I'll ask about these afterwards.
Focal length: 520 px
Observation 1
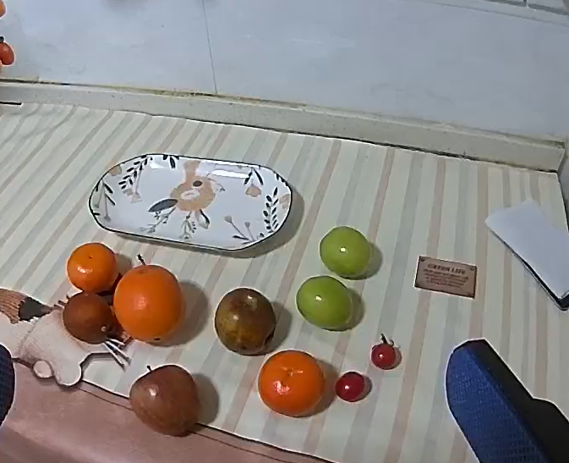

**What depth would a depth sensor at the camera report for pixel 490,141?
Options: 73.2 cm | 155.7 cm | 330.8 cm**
73.2 cm

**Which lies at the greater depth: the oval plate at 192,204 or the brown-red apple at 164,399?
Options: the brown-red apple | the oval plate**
the oval plate

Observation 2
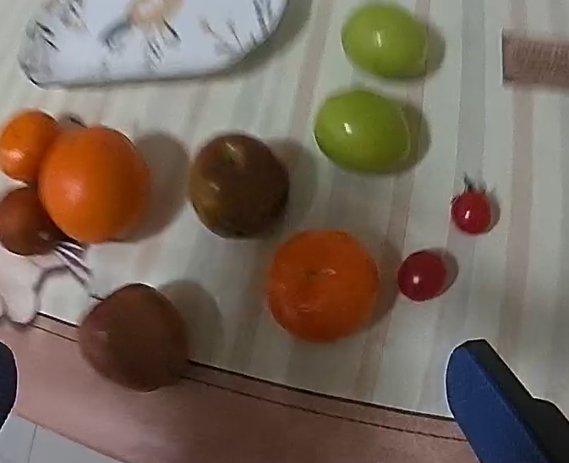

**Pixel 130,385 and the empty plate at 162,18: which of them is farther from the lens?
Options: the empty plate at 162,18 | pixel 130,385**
the empty plate at 162,18

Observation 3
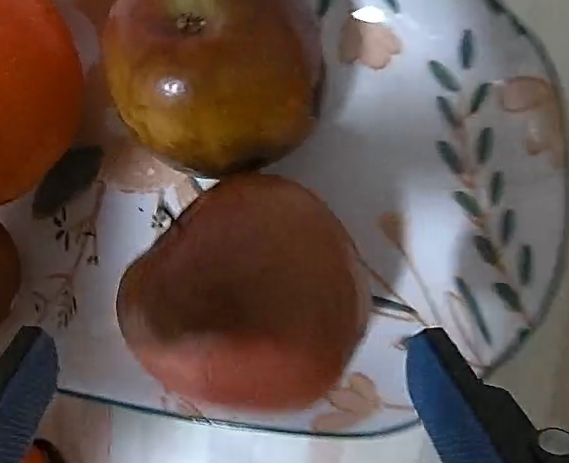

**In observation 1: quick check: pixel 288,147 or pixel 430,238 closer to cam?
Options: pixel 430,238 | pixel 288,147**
pixel 430,238

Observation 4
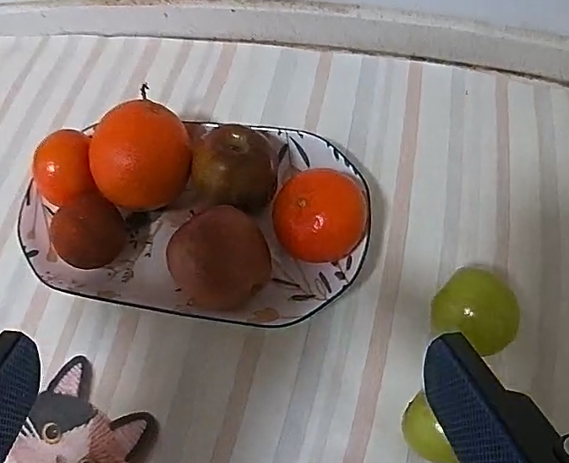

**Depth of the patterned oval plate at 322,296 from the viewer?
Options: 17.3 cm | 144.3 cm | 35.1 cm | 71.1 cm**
35.1 cm

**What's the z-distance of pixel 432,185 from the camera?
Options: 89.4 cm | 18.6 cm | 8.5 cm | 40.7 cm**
40.7 cm

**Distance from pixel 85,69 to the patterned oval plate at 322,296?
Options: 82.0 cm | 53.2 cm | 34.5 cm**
34.5 cm

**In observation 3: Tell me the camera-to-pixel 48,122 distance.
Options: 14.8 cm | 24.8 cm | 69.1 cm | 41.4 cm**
14.8 cm

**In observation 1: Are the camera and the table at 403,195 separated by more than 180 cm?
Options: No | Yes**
No

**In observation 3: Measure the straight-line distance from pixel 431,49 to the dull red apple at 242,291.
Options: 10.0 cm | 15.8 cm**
10.0 cm

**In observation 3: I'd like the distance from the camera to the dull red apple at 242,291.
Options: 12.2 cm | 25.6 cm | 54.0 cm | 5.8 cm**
12.2 cm

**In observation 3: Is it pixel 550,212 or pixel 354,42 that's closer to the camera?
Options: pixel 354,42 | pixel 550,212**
pixel 550,212

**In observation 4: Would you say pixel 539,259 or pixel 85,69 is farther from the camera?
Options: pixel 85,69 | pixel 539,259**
pixel 85,69

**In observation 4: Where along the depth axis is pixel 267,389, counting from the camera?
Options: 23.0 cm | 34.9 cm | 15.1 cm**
34.9 cm

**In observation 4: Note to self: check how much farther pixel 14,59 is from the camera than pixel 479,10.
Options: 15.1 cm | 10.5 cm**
10.5 cm

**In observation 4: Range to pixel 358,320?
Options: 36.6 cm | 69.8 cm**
36.6 cm

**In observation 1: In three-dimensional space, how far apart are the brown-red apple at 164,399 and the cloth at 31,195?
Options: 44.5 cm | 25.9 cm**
44.5 cm

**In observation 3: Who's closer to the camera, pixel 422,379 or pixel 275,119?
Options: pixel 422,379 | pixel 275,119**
pixel 422,379

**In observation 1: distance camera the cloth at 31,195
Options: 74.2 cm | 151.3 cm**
74.2 cm

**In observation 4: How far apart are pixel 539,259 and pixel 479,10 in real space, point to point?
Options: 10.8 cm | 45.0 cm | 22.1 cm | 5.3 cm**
22.1 cm

